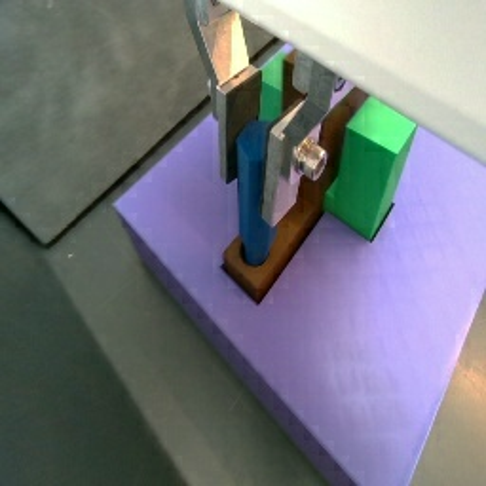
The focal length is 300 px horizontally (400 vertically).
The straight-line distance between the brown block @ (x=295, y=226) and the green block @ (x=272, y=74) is 8 cm.
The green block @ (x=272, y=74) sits 20 cm from the camera.
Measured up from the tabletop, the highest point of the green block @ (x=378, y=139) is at 11 cm.
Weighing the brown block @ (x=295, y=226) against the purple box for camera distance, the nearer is the purple box.
